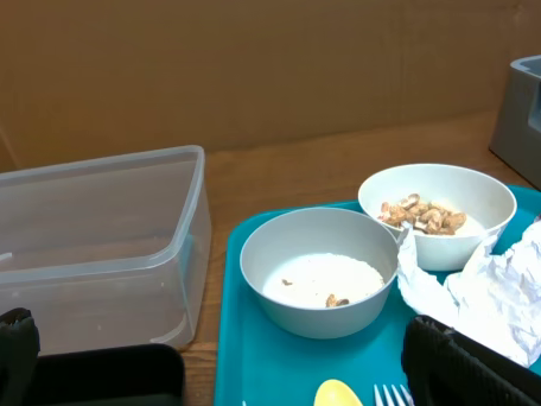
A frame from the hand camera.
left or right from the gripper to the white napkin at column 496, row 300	right
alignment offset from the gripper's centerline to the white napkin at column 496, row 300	17.5 centimeters right and 9.6 centimeters down
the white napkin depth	24.3 centimeters
